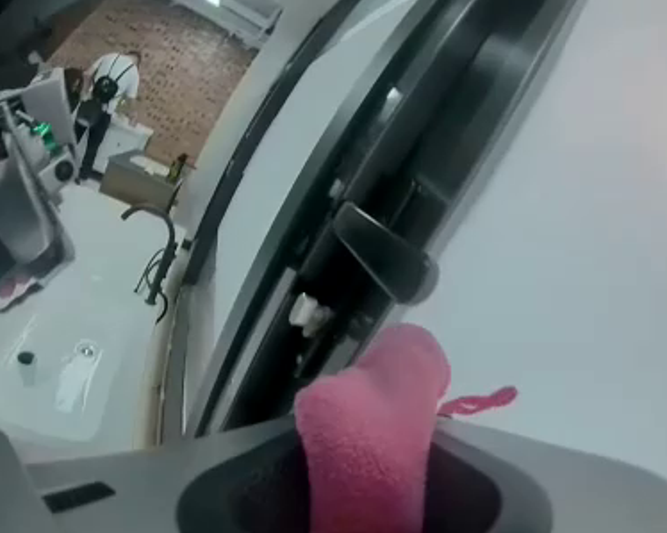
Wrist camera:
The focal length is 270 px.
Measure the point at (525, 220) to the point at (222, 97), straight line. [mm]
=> It's about 3858 mm.
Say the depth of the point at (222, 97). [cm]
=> Maybe 301.1 cm.
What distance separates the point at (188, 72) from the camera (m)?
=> Around 2.737 m.
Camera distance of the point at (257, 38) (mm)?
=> Roughly 2715 mm from the viewpoint.
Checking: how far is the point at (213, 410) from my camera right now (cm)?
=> Maybe 32.4 cm.
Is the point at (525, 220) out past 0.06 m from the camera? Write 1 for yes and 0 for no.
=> 1
